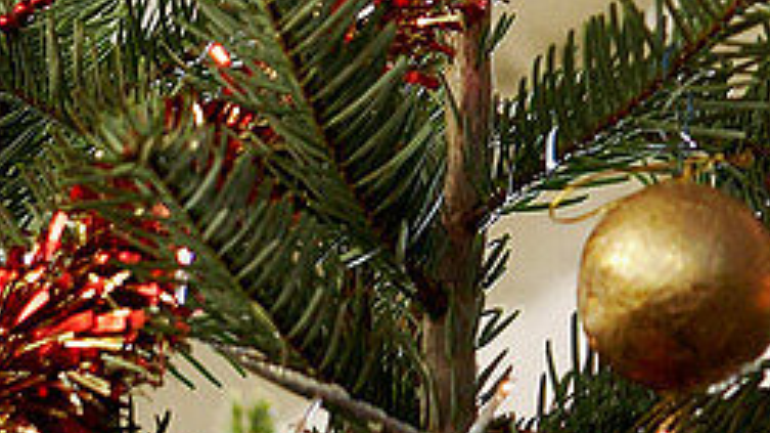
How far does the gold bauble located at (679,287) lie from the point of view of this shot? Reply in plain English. The camera sees the gold bauble located at (679,287) at a depth of 93.1 centimetres.
